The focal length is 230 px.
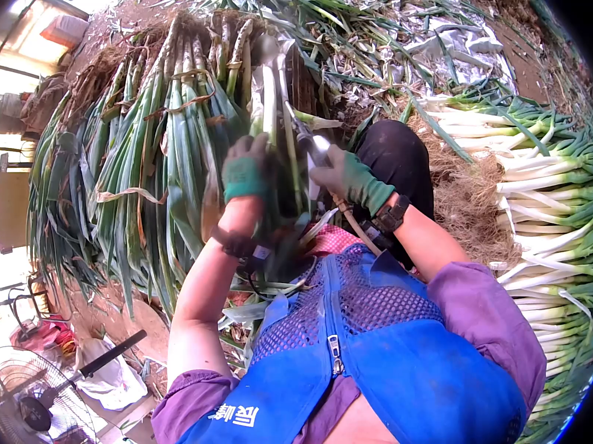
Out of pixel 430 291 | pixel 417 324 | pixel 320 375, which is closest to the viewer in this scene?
pixel 320 375

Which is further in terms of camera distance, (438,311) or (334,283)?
(334,283)

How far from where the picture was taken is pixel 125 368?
1.092 metres

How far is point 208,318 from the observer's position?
316 millimetres

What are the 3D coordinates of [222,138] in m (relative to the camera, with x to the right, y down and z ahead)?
(-0.169, -0.195, 0.484)

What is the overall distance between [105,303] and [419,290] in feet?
5.886

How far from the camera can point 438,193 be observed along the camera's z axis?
60.4 cm

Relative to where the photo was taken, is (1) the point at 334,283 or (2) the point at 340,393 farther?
(1) the point at 334,283

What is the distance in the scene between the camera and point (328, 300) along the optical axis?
0.257 m

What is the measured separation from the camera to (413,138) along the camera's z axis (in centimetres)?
36.5

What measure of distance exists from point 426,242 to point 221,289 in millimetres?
329

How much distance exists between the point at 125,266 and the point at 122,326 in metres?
1.236

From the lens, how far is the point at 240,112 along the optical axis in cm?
53.0

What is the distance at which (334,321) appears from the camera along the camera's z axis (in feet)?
0.742

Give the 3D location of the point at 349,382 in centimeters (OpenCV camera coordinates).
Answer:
(5.2, 14.6, 16.7)

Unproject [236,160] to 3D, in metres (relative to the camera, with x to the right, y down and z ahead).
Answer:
(-0.096, -0.100, 0.353)

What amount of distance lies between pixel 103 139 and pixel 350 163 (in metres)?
0.642

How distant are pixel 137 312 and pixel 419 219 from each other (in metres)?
1.381

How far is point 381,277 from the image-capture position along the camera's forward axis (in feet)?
0.913

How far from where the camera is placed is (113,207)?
381 millimetres

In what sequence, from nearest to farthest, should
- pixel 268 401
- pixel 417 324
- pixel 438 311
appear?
pixel 268 401 < pixel 417 324 < pixel 438 311

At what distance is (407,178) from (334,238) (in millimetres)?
182

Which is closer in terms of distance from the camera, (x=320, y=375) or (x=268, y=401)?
(x=268, y=401)
